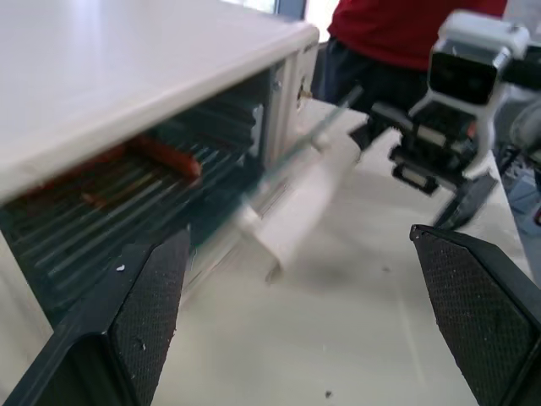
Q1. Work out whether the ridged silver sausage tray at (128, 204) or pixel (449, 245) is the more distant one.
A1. the ridged silver sausage tray at (128, 204)

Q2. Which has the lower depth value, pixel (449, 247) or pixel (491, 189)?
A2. pixel (449, 247)

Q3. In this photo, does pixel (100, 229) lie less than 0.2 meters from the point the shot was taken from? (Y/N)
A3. N

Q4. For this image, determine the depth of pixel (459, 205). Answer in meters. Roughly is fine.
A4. about 0.21 meters

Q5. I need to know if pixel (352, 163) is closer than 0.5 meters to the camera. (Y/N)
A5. Y

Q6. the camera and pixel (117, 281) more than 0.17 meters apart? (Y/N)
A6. N

